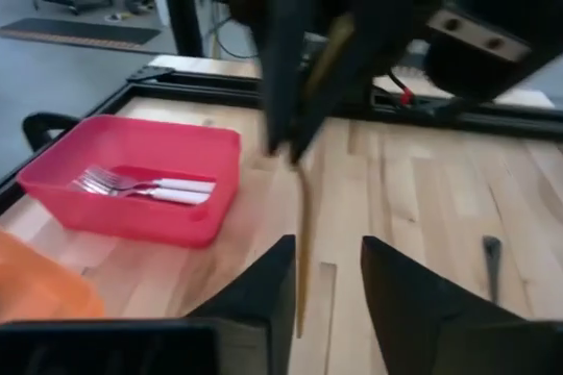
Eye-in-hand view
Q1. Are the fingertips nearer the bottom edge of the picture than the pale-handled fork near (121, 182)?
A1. yes

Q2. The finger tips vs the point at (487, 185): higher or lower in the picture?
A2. lower

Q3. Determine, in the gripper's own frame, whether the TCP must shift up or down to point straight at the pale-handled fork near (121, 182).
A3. down

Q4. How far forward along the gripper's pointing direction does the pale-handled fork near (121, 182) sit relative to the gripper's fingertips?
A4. ~27.4 centimeters

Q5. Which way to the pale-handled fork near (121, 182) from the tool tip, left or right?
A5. left

